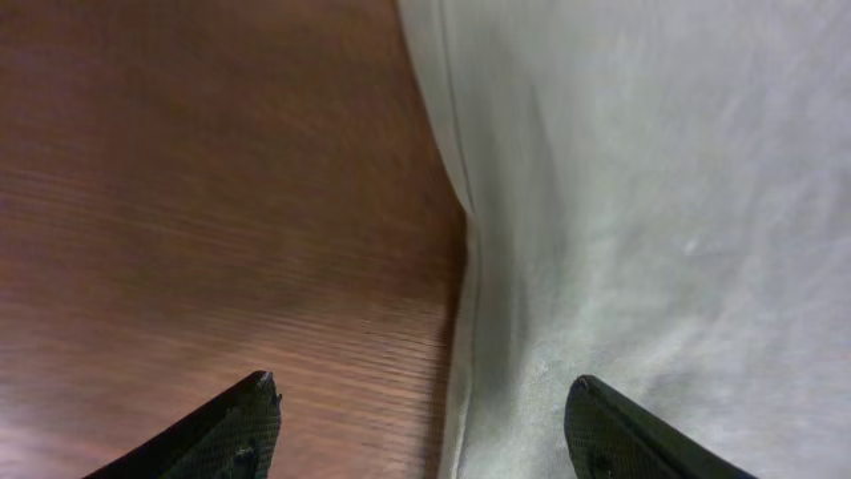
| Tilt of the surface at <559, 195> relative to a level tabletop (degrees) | 1 |
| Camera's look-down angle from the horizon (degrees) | 87 |
